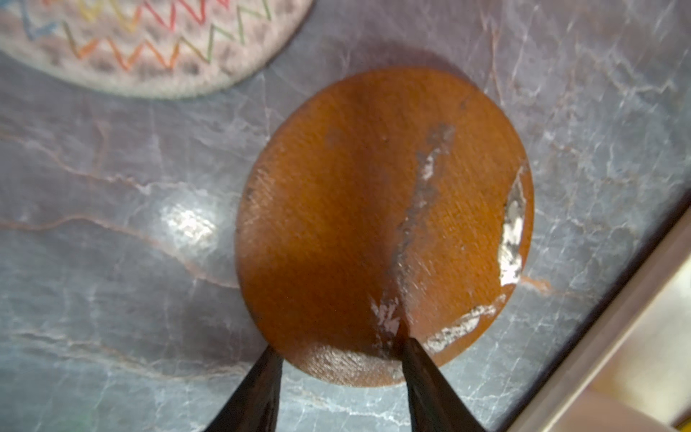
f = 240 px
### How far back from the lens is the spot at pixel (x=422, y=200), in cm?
8.4 cm.

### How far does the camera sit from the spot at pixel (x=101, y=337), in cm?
8.2 cm.

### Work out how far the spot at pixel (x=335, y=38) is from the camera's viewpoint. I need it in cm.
7.5 cm.

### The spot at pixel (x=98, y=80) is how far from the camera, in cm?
6.0 cm.

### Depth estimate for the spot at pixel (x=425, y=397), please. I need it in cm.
7.0 cm.

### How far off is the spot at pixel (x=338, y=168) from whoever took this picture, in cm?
7.6 cm.

